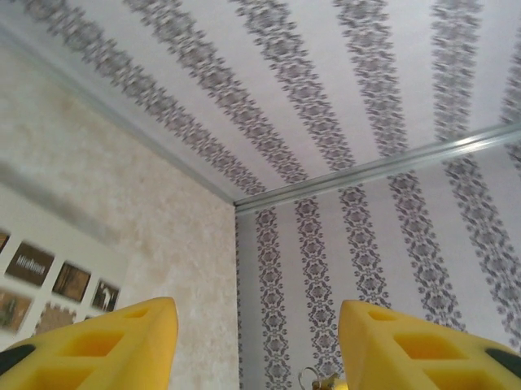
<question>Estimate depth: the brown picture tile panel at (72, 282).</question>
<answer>37.0 cm</answer>
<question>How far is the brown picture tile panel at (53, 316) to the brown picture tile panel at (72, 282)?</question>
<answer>4.1 cm</answer>
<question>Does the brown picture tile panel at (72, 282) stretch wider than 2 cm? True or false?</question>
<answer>true</answer>
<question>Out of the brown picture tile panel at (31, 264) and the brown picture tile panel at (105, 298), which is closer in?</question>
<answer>the brown picture tile panel at (31, 264)</answer>
